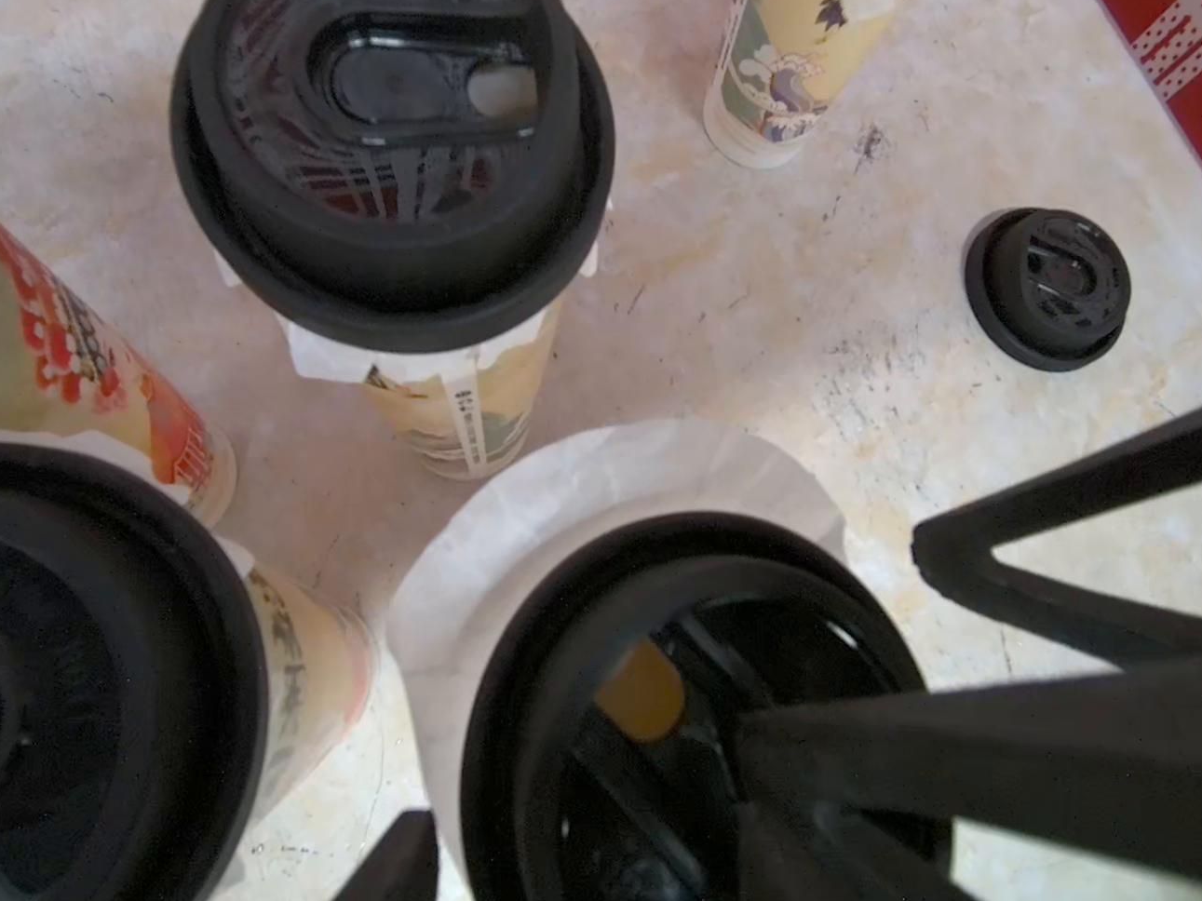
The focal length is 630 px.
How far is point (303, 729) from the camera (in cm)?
14.7
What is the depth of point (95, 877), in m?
0.088
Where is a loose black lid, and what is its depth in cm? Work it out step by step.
Location: (1046, 290)
Endpoints: (967, 289), (1130, 289)
Span in pixels = 1130 − 967 = 163 px
Physical span ≈ 8.6 cm
Depth = focal length × physical span ÷ span in pixels = 630 × 8.6 ÷ 163 = 33.2 cm
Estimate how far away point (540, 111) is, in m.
0.117
